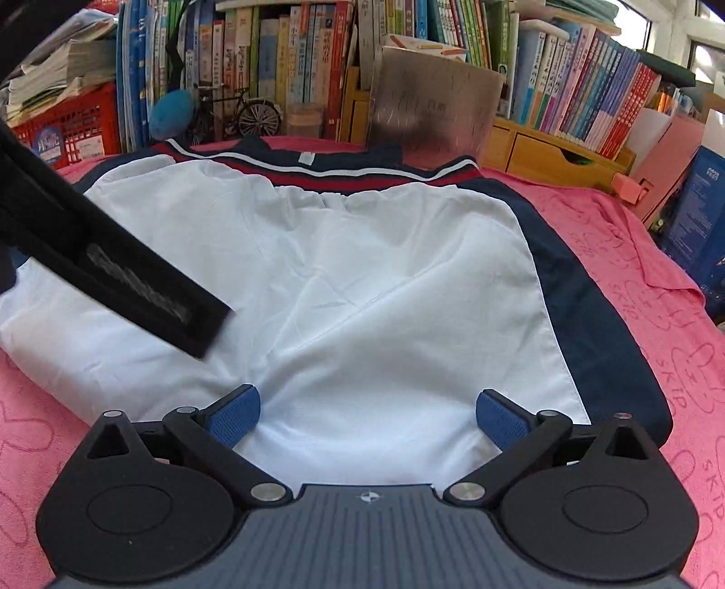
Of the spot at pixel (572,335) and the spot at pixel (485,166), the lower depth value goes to the spot at pixel (572,335).
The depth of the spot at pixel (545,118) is 0.426 metres.
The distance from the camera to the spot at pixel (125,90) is 0.319 metres.
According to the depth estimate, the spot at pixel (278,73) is 0.377 metres from the camera.
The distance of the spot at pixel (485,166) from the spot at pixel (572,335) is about 0.381 metres.
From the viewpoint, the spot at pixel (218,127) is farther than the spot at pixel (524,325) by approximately 0.231 metres.
